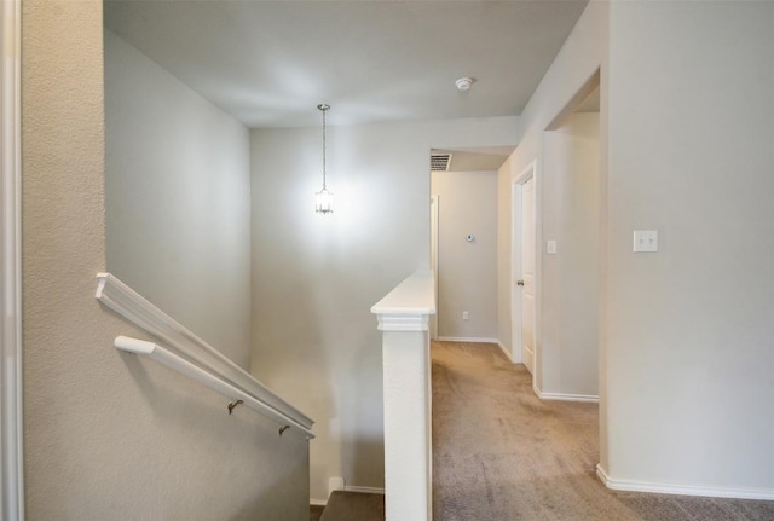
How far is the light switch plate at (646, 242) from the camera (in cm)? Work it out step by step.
Edges: (632, 241), (657, 241)
True span ≈ 11.9 cm
Span in the image = 657 − 632 = 25 px
Focal length ≈ 360 px
Distance from the camera = focal length × true span ÷ span in the image = 360 × 11.9 ÷ 25 = 171.4 cm
